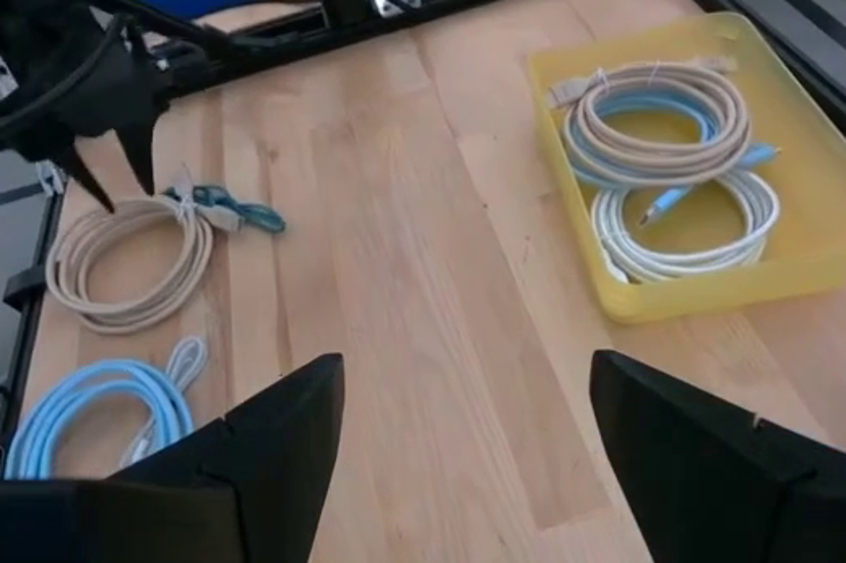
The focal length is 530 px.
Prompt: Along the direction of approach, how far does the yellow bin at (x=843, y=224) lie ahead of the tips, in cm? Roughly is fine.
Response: The yellow bin at (x=843, y=224) is 27 cm ahead.

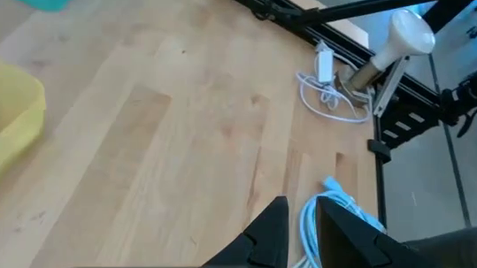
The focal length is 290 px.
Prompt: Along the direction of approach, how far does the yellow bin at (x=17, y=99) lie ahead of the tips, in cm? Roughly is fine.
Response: The yellow bin at (x=17, y=99) is 18 cm ahead.

